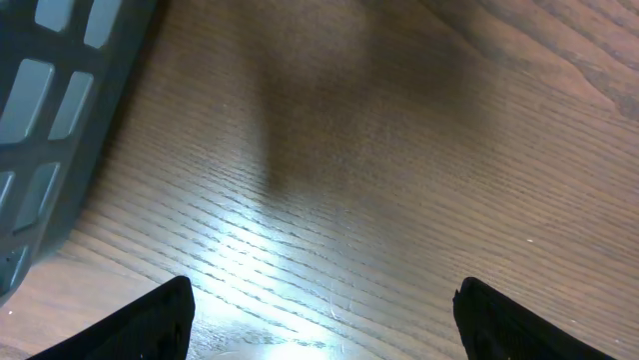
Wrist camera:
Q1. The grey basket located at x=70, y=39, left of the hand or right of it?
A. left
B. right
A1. A

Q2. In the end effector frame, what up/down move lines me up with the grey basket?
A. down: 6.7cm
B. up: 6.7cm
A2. B

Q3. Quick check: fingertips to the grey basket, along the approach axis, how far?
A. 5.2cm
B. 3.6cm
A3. A

